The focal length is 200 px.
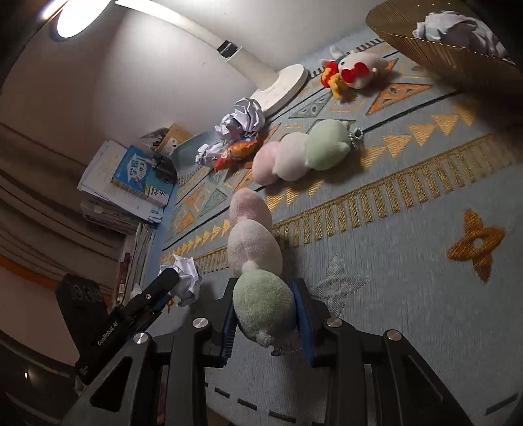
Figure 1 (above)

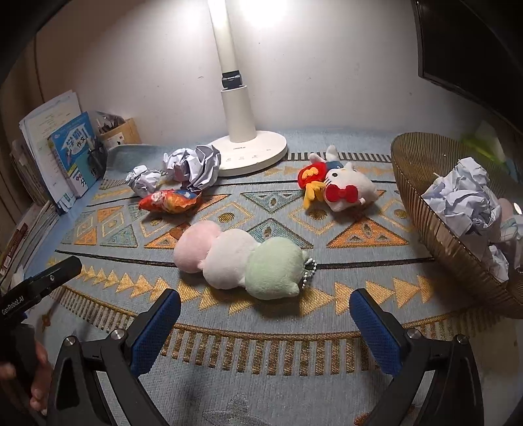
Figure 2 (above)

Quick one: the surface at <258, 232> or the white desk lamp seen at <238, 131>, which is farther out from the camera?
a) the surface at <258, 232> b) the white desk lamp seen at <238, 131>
b
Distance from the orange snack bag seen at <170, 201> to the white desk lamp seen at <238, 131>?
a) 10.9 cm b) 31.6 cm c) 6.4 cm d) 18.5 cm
d
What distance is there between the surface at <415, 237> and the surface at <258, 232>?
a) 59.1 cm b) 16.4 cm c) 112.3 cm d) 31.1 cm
b
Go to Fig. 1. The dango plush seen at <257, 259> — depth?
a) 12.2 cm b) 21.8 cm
a
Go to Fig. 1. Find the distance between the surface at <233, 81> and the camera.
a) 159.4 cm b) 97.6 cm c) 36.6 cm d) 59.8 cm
c
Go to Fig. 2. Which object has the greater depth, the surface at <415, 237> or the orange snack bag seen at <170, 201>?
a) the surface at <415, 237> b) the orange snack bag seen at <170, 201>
b
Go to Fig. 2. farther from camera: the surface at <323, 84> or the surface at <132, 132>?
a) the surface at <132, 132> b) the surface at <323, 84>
a
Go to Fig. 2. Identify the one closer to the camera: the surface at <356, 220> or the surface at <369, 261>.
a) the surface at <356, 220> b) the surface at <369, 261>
b
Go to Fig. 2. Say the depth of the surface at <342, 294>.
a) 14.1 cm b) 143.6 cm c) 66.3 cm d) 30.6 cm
a
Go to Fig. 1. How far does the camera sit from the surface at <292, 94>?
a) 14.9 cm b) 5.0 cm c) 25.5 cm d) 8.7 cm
c
